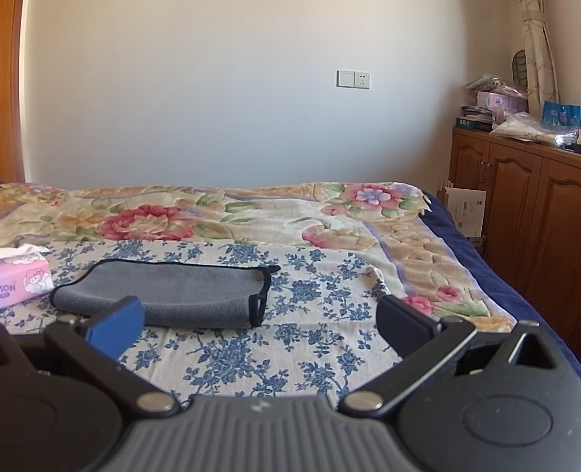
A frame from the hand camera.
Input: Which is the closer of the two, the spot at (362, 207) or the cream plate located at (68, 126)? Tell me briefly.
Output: I can't answer that: there isn't a cream plate in the photo.
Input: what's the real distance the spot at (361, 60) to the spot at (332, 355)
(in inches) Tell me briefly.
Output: I'd say 65.1in.
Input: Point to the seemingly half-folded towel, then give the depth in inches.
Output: (164, 294), 18.9in
